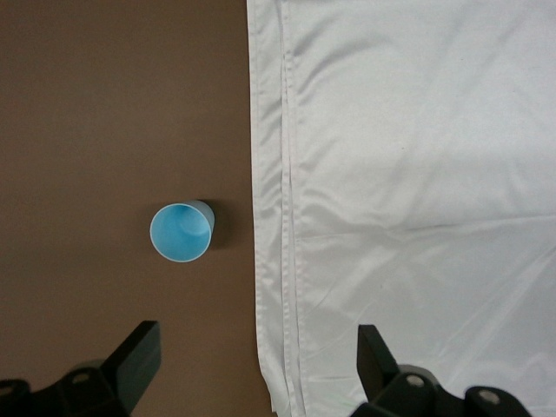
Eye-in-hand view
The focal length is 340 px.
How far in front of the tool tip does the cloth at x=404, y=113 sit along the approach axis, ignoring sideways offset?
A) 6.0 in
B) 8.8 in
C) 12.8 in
C
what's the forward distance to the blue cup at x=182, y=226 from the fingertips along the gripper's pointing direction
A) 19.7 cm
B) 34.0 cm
B
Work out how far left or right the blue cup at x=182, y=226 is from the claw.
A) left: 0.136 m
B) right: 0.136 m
A
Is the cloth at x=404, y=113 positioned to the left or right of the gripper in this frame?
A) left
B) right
B
